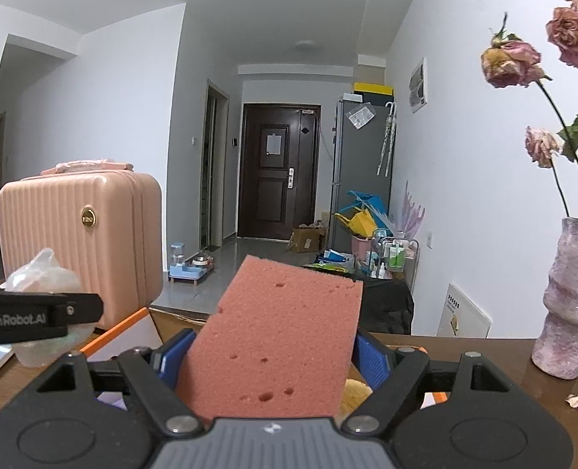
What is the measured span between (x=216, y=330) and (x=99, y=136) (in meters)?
3.133

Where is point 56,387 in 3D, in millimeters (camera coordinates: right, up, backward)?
(-65, -41, -60)

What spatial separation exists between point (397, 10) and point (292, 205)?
3207 millimetres

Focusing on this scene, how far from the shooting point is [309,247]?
4168 millimetres

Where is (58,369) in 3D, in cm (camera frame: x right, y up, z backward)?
(-6.6, -3.7, -6.3)

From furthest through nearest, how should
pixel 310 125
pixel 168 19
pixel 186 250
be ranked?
pixel 310 125
pixel 186 250
pixel 168 19

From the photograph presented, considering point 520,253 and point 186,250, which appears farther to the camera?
point 186,250

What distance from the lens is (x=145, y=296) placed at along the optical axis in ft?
1.406

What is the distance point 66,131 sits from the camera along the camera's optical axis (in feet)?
8.191

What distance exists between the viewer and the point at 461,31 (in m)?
1.080

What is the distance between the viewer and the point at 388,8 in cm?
202.8

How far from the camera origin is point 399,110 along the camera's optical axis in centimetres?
247.5

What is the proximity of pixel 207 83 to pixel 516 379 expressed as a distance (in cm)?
361.3

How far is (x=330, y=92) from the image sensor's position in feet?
13.957

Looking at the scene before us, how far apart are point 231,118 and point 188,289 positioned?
2.572m

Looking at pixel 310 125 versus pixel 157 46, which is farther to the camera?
pixel 310 125

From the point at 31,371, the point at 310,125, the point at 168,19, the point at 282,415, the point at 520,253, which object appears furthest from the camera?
the point at 310,125

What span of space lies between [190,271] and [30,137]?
8.641 feet

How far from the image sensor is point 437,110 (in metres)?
1.555

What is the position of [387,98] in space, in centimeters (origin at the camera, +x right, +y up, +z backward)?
(96.4, 134.0, -269.3)

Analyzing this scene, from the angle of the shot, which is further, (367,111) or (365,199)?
(367,111)

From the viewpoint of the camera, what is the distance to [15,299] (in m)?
0.079

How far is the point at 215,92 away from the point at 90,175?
3521 millimetres
